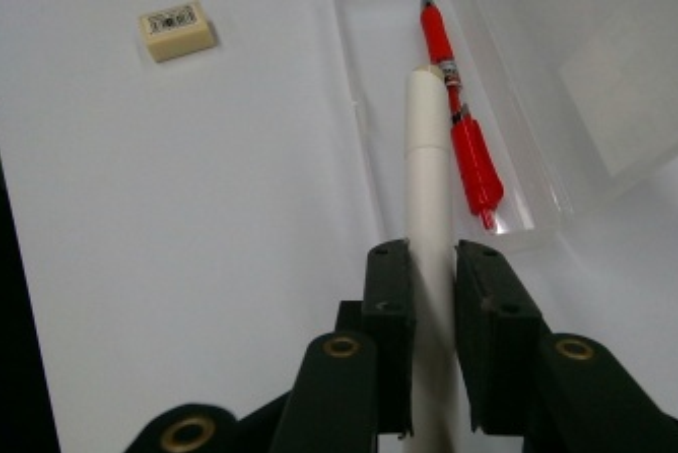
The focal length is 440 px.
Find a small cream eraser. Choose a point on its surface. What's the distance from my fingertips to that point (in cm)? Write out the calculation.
Where the fingertips would meet: at (422, 269), depth ≈ 11.2 cm
Small cream eraser: at (177, 33), depth ≈ 22.3 cm
Forward = object depth − fingertip depth = 22.3 − 11.2 = 11.1 cm
Right of the fingertips ≈ -11.5 cm
Down from the fingertips ≈ -11.3 cm
Total distance = √(forward² + right² + down²) = √(11.1² + (-11.5)² + (-11.3)²) = 19.6 cm
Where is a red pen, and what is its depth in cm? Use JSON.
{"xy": [482, 183], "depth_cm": 18.8}
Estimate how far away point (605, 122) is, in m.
0.161
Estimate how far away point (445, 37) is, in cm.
22.7
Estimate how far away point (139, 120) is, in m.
0.213
